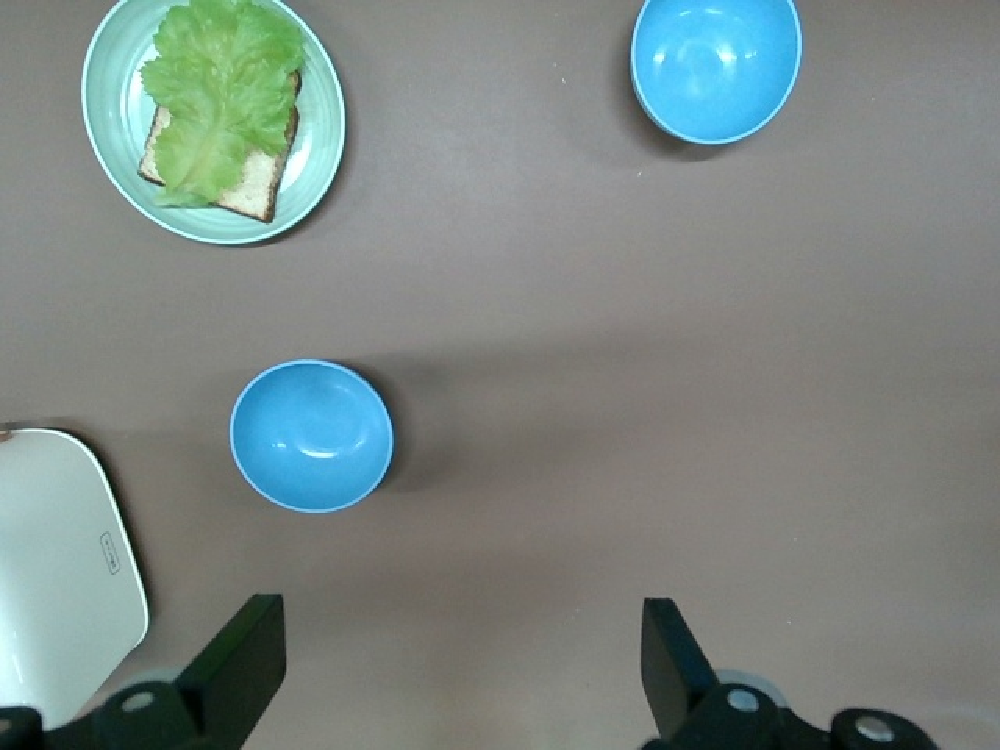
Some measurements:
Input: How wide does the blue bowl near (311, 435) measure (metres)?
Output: 0.134 m
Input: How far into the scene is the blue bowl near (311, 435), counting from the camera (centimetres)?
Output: 54.3 cm
